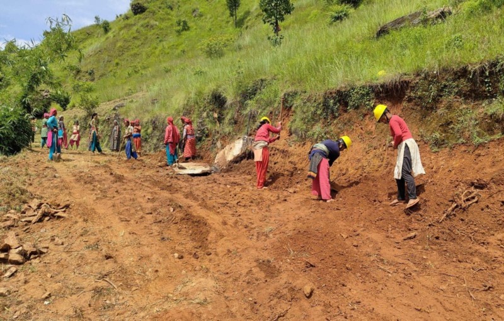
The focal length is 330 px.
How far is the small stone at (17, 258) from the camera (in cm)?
400.8
